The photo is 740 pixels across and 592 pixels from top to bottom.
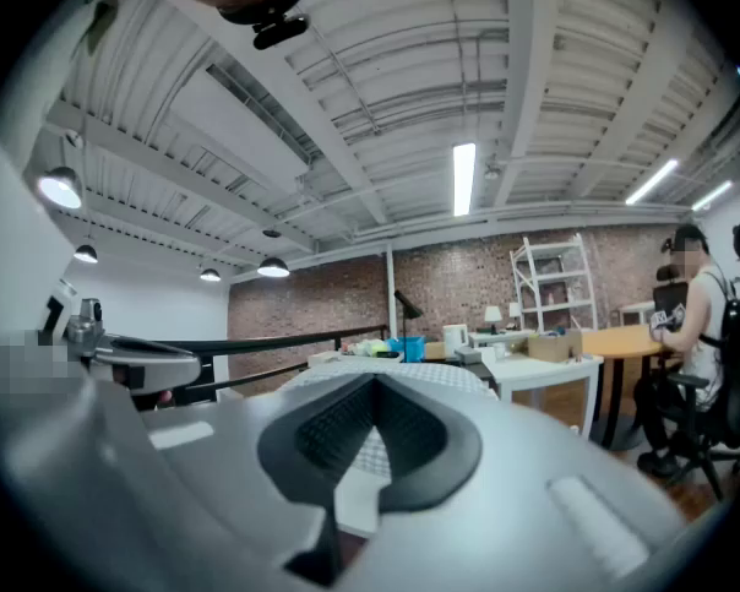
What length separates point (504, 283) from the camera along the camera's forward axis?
2625 millimetres

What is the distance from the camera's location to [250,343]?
3.152 ft

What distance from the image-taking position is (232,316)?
5430mm

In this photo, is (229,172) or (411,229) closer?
(229,172)

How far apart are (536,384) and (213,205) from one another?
3773mm

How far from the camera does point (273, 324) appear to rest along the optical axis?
452.0cm

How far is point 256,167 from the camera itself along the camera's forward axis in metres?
1.527

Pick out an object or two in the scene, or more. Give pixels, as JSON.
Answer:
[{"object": "pillowcase", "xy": [420, 373]}]

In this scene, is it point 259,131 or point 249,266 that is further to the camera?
point 249,266

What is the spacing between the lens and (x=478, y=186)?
2.317 metres

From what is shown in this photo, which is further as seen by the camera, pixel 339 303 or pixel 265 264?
pixel 339 303

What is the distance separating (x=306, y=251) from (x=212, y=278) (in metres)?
2.581

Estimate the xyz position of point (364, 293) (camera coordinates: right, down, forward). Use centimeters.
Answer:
(-10.8, -4.8, 359.3)

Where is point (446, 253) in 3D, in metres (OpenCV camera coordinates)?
(1.352, -0.751, 3.058)

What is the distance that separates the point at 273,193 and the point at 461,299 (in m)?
3.435

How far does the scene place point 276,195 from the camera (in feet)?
8.094

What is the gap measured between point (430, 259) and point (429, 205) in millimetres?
950

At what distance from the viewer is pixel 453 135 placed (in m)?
1.516
